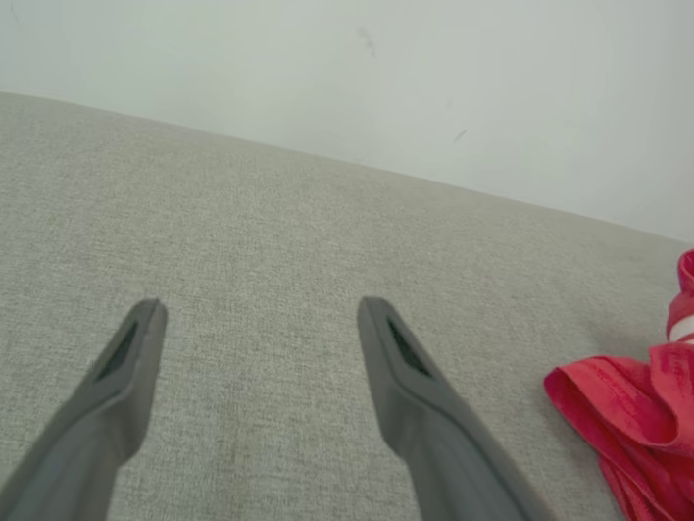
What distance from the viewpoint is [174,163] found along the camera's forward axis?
33.1 centimetres

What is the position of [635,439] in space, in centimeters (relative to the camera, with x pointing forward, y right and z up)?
(22.1, 11.4, -7.2)

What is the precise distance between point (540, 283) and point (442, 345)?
0.12 m

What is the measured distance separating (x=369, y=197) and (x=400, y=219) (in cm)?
3.4

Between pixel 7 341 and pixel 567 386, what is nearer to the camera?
pixel 7 341

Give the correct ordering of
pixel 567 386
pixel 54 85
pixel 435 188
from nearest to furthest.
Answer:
pixel 567 386 → pixel 435 188 → pixel 54 85

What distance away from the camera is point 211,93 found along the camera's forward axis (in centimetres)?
59.1

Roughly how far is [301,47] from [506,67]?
0.845 feet

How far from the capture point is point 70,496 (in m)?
0.06

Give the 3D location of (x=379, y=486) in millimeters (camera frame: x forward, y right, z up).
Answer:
(185, 11, -82)

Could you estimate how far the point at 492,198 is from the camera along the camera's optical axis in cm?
45.0

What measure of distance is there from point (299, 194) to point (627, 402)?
8.52 inches

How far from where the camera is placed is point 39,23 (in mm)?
506

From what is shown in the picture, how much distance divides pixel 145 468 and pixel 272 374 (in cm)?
6.3

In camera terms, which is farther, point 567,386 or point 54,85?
point 54,85

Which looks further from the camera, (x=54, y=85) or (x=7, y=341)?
(x=54, y=85)

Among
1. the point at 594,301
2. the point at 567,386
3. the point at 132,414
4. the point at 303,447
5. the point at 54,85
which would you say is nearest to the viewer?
the point at 132,414

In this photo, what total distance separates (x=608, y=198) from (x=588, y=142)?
0.11 metres

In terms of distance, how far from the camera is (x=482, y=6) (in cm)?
59.1

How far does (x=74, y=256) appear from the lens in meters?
0.22

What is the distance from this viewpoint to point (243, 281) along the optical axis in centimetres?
24.3

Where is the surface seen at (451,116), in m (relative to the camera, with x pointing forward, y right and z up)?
(0.668, 0.134, 0.191)

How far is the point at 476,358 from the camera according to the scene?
25.8 cm
